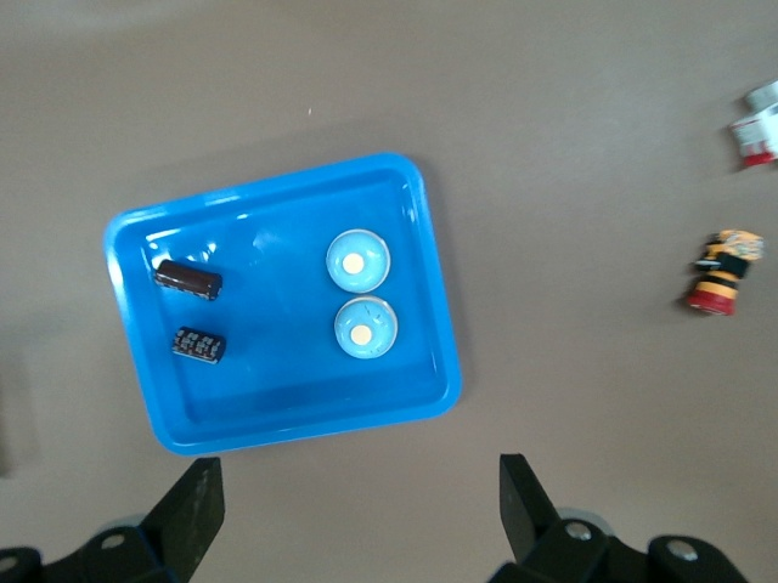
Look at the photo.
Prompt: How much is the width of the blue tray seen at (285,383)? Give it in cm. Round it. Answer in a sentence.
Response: I'd say 32 centimetres.

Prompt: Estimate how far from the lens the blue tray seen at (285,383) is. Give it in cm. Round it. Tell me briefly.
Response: Estimated at 51 centimetres.

